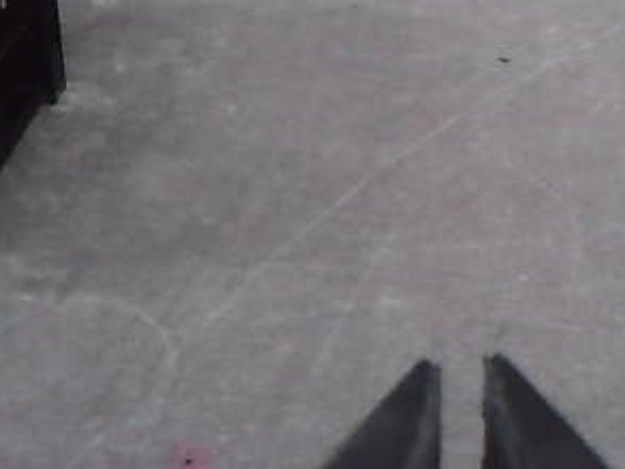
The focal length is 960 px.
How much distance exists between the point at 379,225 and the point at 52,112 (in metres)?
0.136

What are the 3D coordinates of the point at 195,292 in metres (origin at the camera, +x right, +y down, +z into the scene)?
(-0.035, 0.017, 0.306)

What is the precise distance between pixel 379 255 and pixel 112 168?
10.2 centimetres

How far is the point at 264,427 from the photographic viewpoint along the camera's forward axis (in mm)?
265

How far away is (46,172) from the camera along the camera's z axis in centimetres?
35.2

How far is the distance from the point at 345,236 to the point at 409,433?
227mm

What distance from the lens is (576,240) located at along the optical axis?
1.084ft

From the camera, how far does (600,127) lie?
392 millimetres

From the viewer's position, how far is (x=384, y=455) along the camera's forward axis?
9.9 cm

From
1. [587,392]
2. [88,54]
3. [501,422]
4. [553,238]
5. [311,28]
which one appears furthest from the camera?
[311,28]

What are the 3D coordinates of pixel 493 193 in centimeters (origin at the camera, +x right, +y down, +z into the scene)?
(6.6, -1.5, 35.1)

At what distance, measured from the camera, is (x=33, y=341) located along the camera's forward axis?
288mm

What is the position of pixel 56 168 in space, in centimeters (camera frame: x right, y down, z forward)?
(-8.7, -2.4, 35.3)

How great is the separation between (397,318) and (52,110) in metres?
0.166

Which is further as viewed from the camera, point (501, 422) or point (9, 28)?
point (9, 28)

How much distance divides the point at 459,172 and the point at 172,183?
104 mm

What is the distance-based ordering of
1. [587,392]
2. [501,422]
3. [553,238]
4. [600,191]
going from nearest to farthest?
[501,422] → [587,392] → [553,238] → [600,191]

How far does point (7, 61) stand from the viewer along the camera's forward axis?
0.336m

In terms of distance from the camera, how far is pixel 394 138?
377 millimetres

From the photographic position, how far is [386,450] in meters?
0.099

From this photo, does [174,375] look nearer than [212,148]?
Yes

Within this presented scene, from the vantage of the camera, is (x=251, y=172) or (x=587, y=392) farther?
(x=251, y=172)

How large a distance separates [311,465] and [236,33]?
23.9 centimetres
